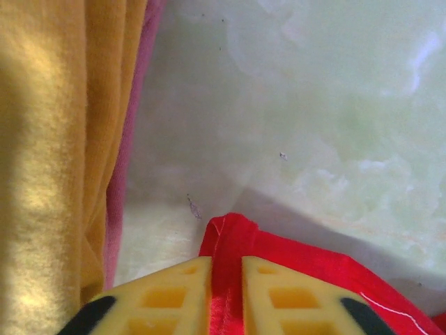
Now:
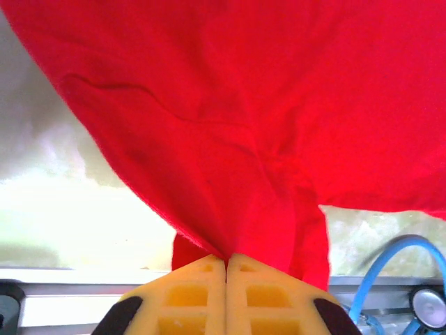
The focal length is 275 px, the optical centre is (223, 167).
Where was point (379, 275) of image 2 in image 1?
out of view
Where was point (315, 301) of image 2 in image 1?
on the gripper
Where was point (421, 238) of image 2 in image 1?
out of view
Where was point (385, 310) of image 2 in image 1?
out of view
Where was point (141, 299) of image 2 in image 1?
on the gripper
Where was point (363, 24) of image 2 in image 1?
out of view
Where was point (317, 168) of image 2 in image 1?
out of view
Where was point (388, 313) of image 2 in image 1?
out of view
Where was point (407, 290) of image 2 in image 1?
out of view
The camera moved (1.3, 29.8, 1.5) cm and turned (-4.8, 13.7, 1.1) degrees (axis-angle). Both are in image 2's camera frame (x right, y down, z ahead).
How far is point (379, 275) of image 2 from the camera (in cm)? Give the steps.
In image 1: out of view, so can't triangulate
Estimated depth ≈ 28.8 cm
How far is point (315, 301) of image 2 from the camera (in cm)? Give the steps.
In image 1: it moves with the camera, so can't triangulate
Estimated depth ≈ 6.3 cm
